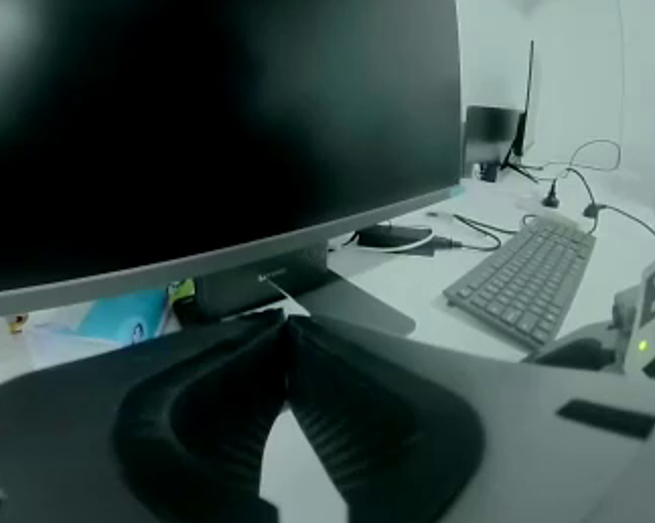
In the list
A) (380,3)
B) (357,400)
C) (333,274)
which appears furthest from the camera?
(333,274)

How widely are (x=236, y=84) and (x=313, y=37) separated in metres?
0.080

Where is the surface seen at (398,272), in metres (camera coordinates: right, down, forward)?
(0.102, 0.018, 0.454)

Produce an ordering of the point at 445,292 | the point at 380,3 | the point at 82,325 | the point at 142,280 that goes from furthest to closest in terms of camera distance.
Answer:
the point at 445,292, the point at 380,3, the point at 82,325, the point at 142,280

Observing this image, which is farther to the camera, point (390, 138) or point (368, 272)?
point (368, 272)

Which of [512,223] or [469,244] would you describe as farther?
[512,223]

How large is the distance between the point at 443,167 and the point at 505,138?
3.200ft

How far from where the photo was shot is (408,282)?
17.01 inches

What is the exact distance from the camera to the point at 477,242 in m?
0.546

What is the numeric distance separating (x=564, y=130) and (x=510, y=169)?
711 millimetres

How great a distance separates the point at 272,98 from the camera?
0.635ft

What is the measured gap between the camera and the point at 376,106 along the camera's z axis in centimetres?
26.3

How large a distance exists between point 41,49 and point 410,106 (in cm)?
32.5

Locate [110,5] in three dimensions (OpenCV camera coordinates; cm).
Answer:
(-12.1, -13.7, 10.4)

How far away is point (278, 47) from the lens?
0.181 meters

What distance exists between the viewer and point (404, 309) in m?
0.379

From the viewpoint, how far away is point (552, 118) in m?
1.441

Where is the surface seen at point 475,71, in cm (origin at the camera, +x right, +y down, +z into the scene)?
(57.0, -65.3, 93.6)

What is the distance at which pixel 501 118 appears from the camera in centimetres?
100.9

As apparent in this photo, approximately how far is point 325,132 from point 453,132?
0.225 metres

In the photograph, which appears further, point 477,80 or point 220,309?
point 477,80

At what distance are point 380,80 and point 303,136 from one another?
10.9cm

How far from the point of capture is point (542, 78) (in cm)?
137.2
